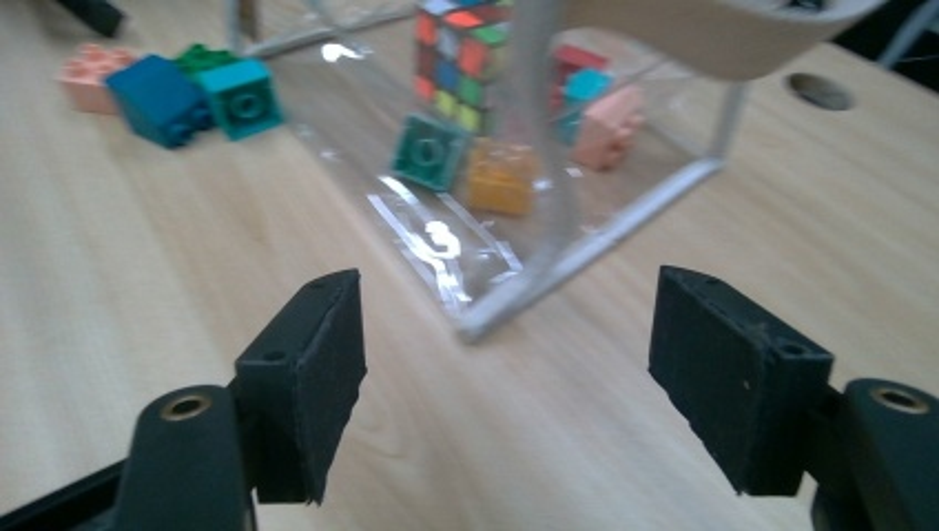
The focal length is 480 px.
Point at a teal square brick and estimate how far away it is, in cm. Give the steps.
Pixel: (235, 82)
Edge pixels: (211, 109), (272, 89)
Size in the image = √((272 − 211)² + (109 − 89)²) = 64 px
Real size ≈ 3.3 cm
Distance from the camera = focal length × real size / size in the image = 480 × 3.3 / 64 = 24.8 cm
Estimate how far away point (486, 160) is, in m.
0.245
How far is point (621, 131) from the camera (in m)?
0.262
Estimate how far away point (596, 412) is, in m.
0.192
